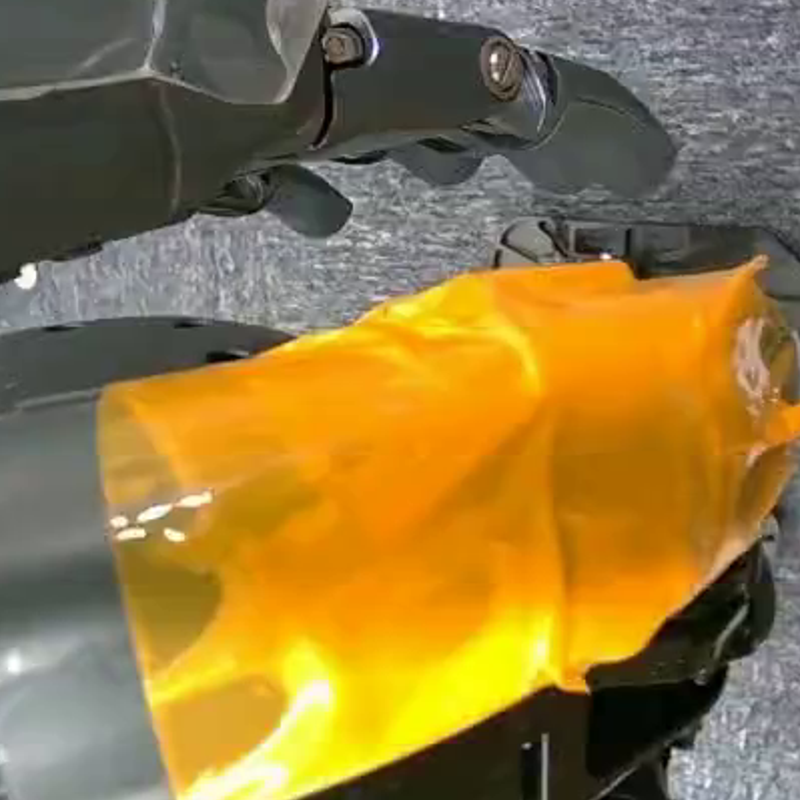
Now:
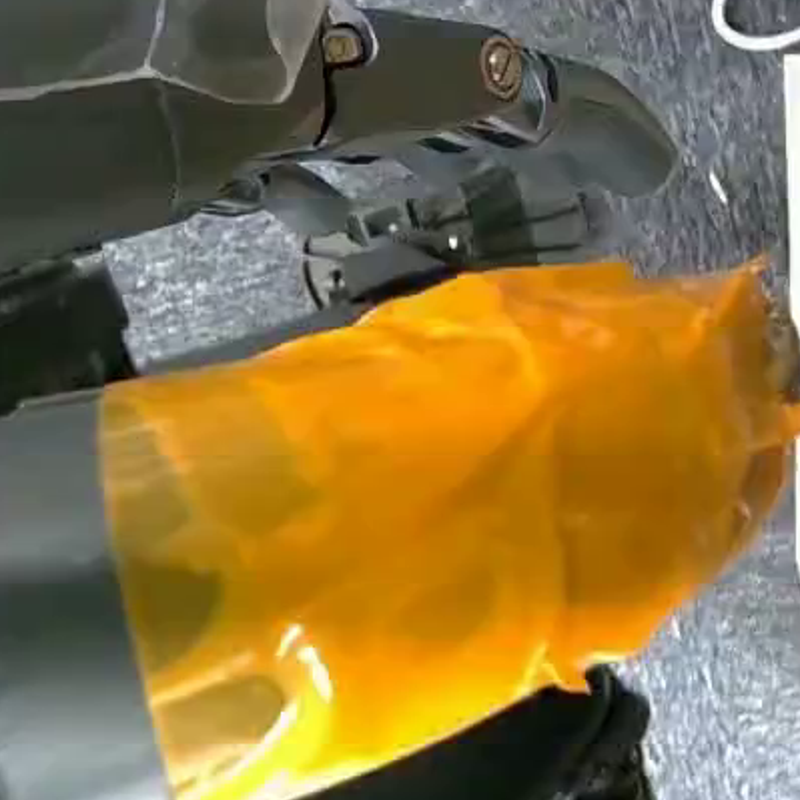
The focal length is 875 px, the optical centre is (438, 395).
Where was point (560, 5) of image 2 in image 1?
out of view
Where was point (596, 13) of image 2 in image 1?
out of view
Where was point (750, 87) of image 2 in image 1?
out of view
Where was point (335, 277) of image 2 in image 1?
hidden
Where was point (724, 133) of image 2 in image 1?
out of view
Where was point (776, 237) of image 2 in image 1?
out of view
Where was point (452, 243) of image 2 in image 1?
hidden
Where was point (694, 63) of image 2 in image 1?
out of view
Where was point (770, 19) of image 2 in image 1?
out of view
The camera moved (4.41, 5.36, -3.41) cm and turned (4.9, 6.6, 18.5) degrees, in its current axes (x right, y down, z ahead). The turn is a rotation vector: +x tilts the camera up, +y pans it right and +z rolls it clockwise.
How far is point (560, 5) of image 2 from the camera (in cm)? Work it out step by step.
In image 1: out of view, so can't triangulate
Depth ~ 54.5 cm
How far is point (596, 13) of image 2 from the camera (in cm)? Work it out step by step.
In image 1: out of view, so can't triangulate
Depth ~ 54.0 cm
